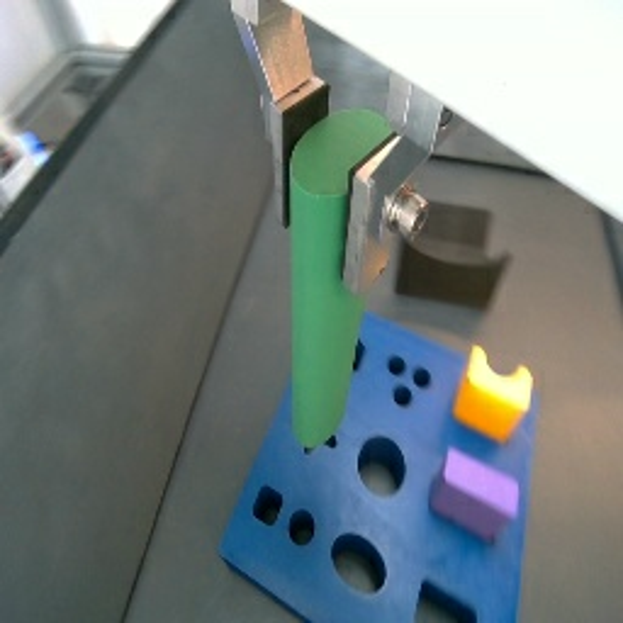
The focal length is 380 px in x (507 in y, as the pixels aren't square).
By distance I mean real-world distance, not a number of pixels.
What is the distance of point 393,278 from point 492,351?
140 mm

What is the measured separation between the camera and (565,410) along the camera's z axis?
1.362 ft

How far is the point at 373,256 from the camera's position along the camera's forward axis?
12.8 centimetres

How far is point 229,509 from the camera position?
1.251 feet

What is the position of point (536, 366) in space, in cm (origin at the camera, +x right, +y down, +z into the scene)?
(27.1, 4.6, 44.2)

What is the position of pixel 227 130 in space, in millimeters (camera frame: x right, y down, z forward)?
(-112, -202, 555)

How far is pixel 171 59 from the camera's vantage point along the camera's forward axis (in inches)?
19.91

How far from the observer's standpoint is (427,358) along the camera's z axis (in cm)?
39.5

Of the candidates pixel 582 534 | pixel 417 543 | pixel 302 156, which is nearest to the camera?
pixel 302 156

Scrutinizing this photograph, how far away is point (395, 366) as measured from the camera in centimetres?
41.0

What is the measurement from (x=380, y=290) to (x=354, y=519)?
9.58 inches

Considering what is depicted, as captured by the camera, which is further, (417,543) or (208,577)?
(208,577)

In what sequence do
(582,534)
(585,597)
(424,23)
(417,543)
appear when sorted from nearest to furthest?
(424,23), (417,543), (585,597), (582,534)

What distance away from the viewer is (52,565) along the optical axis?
0.31m

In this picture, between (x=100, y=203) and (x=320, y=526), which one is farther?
(x=100, y=203)

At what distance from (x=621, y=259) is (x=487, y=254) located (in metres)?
0.17

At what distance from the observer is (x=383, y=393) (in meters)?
0.38

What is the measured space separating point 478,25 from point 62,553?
0.39 metres

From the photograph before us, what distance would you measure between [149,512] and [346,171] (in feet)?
1.14

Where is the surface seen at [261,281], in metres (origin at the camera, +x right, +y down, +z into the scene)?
(-0.058, -0.034, 0.518)

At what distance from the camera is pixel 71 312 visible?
358mm

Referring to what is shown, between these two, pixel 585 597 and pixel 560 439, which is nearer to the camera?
pixel 585 597

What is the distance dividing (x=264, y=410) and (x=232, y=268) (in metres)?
0.16
